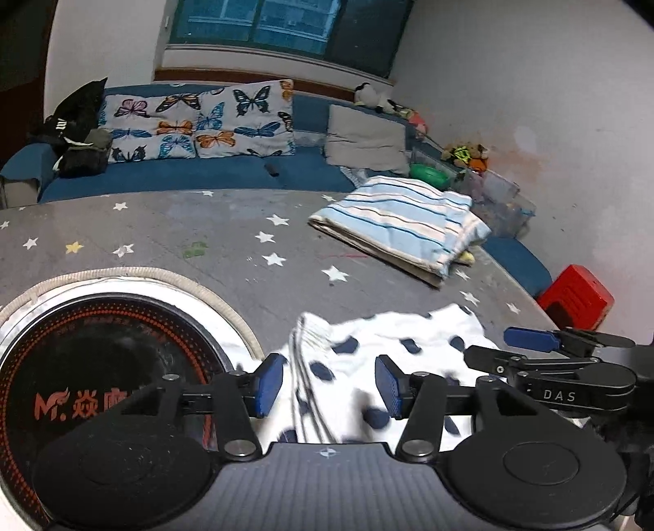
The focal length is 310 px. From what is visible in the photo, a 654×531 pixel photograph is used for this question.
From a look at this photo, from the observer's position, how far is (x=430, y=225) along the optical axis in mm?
404

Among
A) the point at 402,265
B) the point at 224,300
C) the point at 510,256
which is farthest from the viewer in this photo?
the point at 510,256

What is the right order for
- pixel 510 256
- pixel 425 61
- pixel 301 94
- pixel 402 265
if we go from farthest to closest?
pixel 425 61, pixel 301 94, pixel 510 256, pixel 402 265

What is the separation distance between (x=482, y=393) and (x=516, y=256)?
5.376 ft

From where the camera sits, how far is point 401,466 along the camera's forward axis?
5.5 centimetres

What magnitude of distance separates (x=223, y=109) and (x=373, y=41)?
1837 millimetres

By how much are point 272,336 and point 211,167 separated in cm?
131.2

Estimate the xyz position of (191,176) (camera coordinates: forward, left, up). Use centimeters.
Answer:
(117.8, 60.0, 48.4)

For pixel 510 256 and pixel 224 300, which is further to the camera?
pixel 510 256

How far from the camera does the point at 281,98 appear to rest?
1530mm

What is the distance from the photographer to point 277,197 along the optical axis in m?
0.471

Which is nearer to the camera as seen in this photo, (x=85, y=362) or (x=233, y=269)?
(x=85, y=362)

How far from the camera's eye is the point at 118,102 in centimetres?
114.4

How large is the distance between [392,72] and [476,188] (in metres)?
1.765

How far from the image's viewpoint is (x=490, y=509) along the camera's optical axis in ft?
0.123

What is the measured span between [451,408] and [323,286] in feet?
0.813

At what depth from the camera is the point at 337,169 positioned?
168.1cm

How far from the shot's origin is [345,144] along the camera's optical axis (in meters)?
1.804

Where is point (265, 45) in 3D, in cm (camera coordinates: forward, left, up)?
(193.5, 52.9, 203.7)

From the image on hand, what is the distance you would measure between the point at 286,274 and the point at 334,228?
12.1 cm

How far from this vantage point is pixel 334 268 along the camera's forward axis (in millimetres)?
363

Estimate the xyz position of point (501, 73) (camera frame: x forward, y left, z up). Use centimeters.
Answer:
(146.1, -119.3, 147.6)

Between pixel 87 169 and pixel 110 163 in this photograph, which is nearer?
pixel 87 169
